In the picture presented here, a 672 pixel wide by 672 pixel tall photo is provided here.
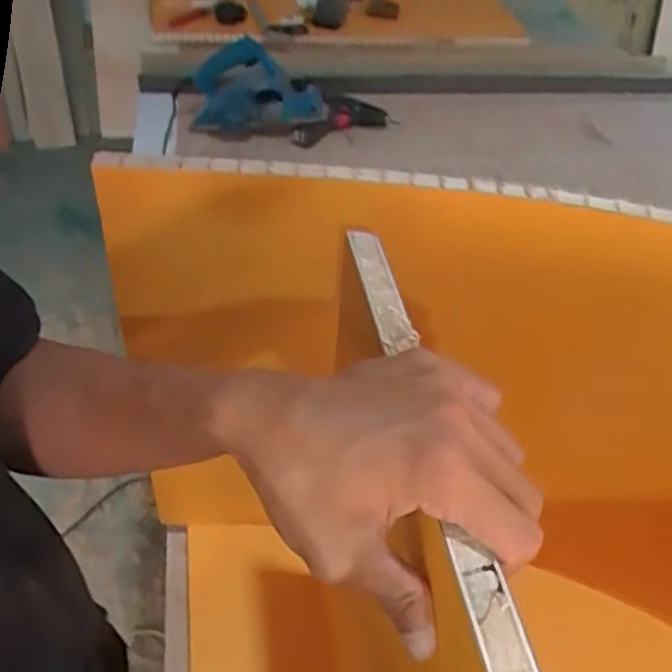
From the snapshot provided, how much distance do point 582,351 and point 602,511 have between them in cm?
17.9

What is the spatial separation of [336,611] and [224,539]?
153 millimetres

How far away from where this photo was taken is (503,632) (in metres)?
0.243

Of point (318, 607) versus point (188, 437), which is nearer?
point (188, 437)

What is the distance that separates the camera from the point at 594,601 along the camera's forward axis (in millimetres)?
713

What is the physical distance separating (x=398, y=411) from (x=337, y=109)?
4.390ft

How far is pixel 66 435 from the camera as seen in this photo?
14.99 inches

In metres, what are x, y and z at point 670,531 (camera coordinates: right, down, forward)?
(0.302, 0.176, 0.618)

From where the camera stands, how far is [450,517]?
0.263 m

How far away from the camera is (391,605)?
0.287 m

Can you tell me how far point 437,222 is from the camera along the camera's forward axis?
0.477 metres

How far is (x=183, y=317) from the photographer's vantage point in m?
0.522

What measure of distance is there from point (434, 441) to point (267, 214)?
0.250 metres

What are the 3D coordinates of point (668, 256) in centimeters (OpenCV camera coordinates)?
(22.2, -5.3, 45.7)

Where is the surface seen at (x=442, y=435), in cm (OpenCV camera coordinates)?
(4.2, 3.9, 26.8)

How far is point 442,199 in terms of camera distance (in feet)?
1.498

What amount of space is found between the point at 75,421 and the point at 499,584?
0.777ft

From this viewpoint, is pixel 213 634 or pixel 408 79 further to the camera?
pixel 408 79

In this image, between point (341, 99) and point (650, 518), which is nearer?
point (650, 518)

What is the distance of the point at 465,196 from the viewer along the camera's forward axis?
45.2cm

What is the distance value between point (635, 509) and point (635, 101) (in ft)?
4.239

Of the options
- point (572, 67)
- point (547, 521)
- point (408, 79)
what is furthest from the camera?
point (572, 67)

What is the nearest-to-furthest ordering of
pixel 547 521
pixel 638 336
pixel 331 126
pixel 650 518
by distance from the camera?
pixel 638 336 < pixel 650 518 < pixel 547 521 < pixel 331 126
